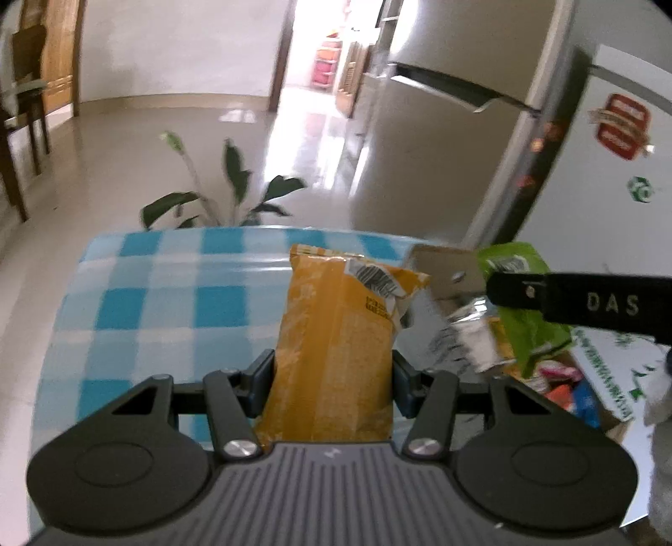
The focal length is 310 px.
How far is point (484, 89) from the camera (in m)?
0.41
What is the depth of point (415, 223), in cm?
65.9
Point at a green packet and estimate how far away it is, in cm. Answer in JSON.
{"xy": [535, 340], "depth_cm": 13.9}
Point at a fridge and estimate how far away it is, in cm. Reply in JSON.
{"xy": [465, 90], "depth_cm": 47.8}
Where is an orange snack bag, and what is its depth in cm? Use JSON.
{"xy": [346, 302], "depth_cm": 13.2}
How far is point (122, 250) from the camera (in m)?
0.33
